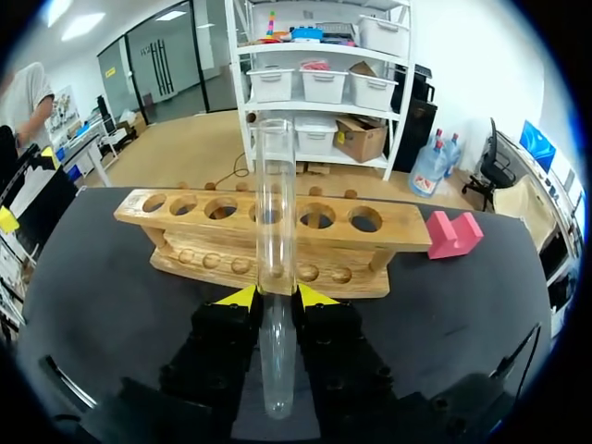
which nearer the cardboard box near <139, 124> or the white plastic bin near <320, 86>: The white plastic bin
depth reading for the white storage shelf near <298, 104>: 111 cm
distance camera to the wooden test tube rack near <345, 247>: 10 cm
